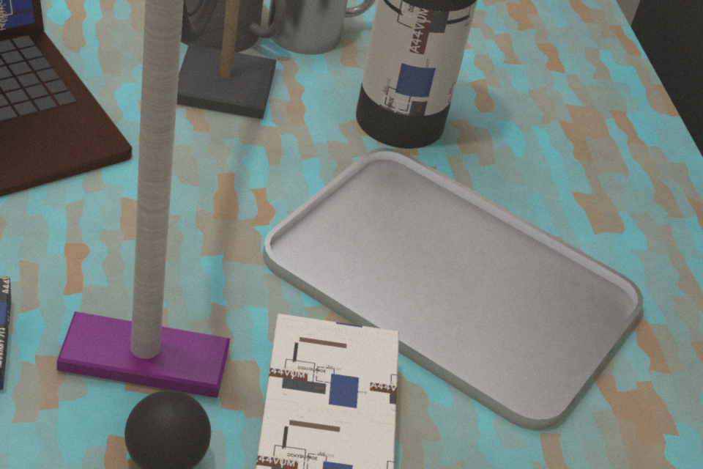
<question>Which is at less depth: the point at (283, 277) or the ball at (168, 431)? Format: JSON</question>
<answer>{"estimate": "ball at (168, 431)"}</answer>
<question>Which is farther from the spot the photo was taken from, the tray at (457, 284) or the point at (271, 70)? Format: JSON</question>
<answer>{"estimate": "point at (271, 70)"}</answer>
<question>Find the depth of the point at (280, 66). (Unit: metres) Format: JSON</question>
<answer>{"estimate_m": 1.223}</answer>
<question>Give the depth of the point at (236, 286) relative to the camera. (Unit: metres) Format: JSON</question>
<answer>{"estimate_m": 0.994}</answer>
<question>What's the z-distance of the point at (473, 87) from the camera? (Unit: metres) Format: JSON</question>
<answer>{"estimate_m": 1.247}</answer>
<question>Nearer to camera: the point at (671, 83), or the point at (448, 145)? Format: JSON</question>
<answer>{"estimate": "point at (448, 145)"}</answer>
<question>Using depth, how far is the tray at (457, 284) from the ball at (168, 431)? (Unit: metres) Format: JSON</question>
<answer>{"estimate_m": 0.317}</answer>
